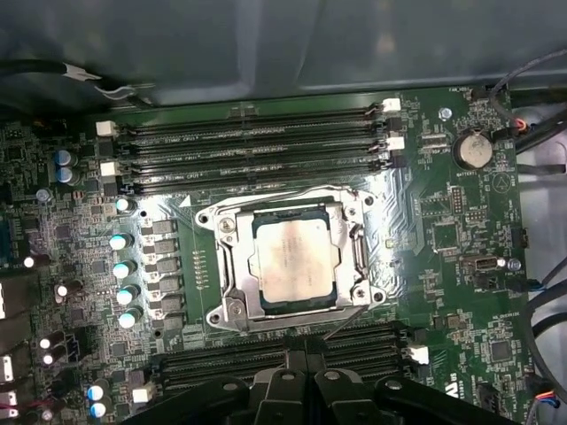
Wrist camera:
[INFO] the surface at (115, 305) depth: 193 mm.
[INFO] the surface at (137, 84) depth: 172 mm.
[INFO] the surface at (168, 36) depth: 132 mm.
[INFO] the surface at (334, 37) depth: 140 mm.
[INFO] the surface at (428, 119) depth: 210 mm.
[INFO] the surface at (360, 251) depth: 200 mm.
